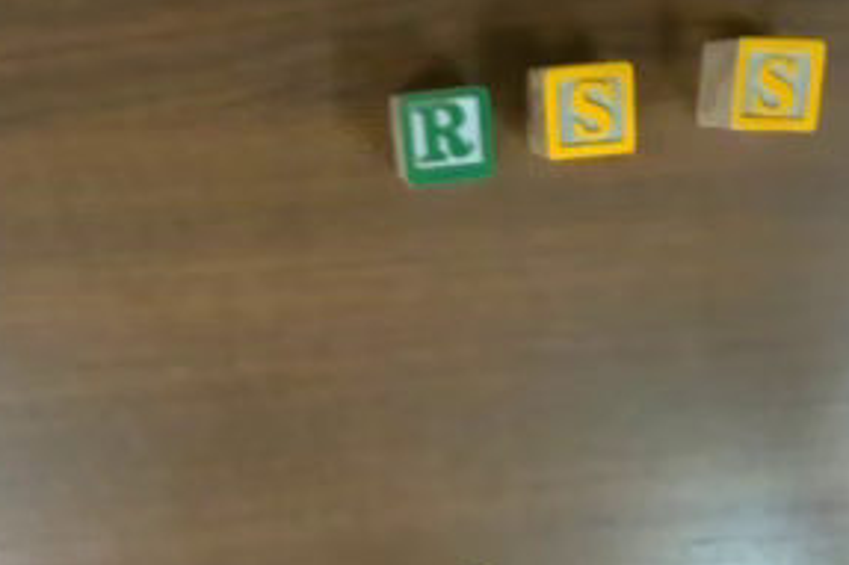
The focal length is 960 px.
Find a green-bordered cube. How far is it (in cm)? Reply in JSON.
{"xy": [439, 116], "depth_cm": 32.0}
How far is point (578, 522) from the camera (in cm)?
39.2
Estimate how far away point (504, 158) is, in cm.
35.5
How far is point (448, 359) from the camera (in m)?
0.372
